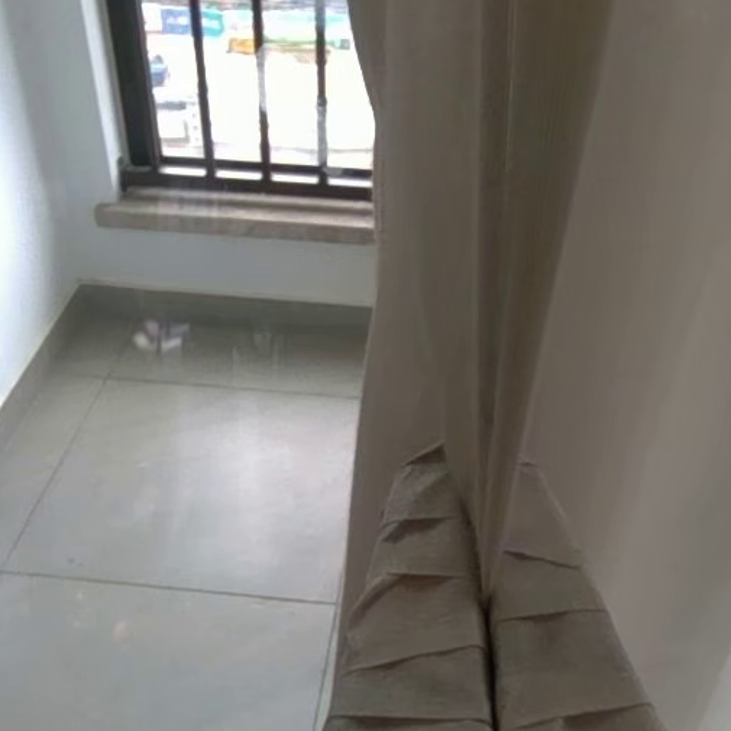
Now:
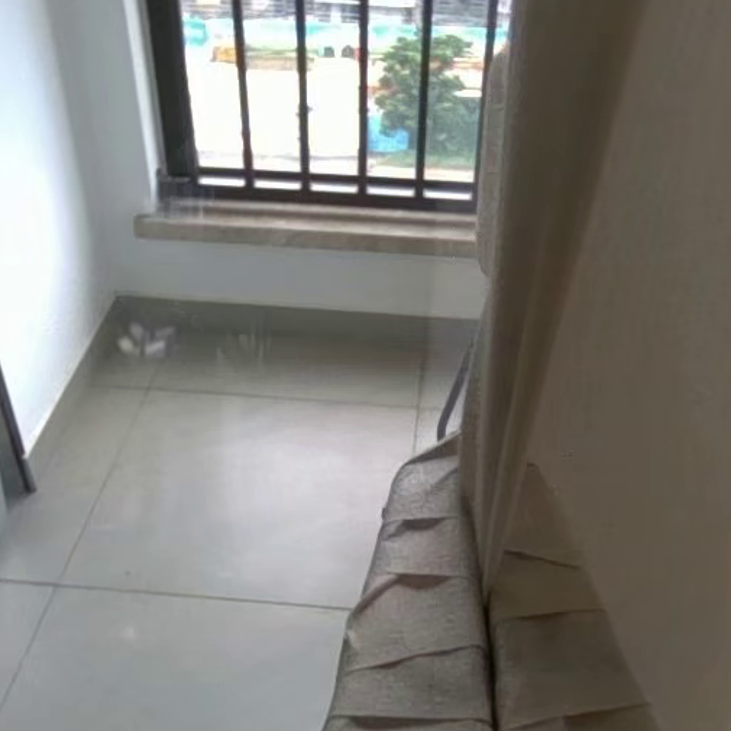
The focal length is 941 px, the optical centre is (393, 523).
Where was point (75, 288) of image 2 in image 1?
[33, 276]
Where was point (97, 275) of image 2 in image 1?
[58, 264]
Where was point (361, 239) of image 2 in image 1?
[322, 229]
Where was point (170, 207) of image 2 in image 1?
[132, 196]
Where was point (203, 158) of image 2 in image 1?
[168, 147]
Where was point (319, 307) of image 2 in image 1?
[282, 298]
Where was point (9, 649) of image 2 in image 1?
out of view
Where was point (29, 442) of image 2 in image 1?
out of view
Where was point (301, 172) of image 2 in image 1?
[264, 162]
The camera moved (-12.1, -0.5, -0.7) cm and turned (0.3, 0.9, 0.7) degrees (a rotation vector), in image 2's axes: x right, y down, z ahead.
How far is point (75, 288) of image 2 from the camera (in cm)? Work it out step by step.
In image 1: (33, 276)
Lens distortion: small
With the camera's turn undone = (33, 276) rotated by (-0.3, -0.9, -0.7) degrees = (13, 284)
Shift in x = 13 - 75 = -62 px
Pixels from centre = 13 - 393 = -380 px
Depth = (focal length * move right - pixels from centre * move ahead) / shift = (941 * (-12.1) - (-380) * (-0.7)) / (-62) = (-11386.1 - 266) / (-62) = -11652.1 / (-62) = 187.9 cm
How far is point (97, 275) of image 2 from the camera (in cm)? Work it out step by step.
In image 1: (58, 264)
Lens distortion: small
With the camera's turn undone = (58, 264) rotated by (-0.3, -0.9, -0.7) degrees = (39, 272)
Shift in x = 39 - 97 = -58 px
Pixels from centre = 39 - 393 = -354 px
Depth = (focal length * move right - pixels from centre * move ahead) / shift = (941 * (-12.1) - (-354) * (-0.7)) / (-58) = (-11386.1 - 247.8) / (-58) = -11633.9 / (-58) = 200.6 cm
